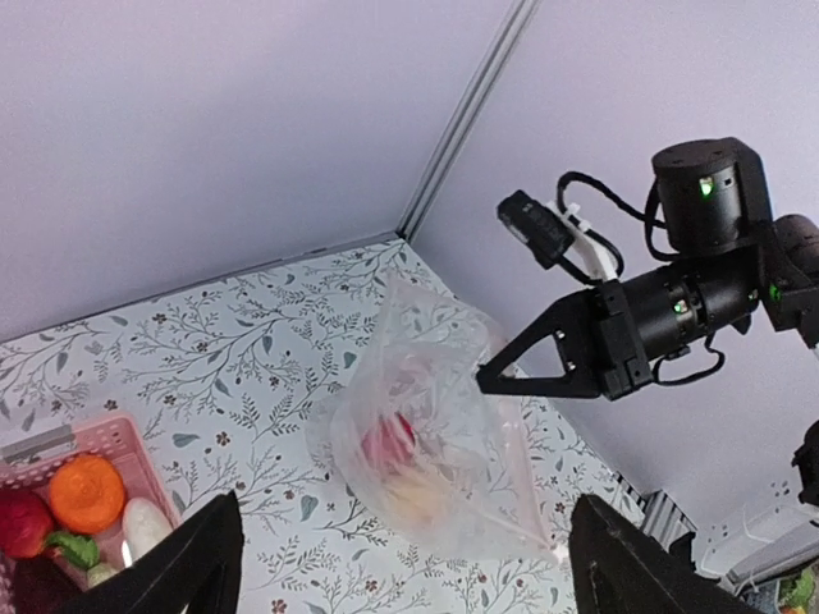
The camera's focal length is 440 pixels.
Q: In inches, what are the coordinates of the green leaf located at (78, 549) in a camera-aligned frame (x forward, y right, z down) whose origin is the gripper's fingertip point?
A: 7.2, -11.8, 6.9
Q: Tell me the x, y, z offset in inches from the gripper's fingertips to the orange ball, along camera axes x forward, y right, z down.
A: 8.4, -11.7, 4.9
